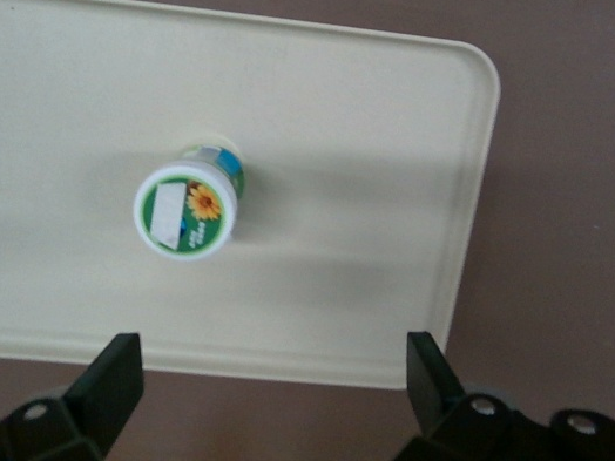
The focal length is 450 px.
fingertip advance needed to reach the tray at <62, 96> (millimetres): 164
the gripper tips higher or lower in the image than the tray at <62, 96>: lower
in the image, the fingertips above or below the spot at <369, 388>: above
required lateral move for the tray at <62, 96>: left
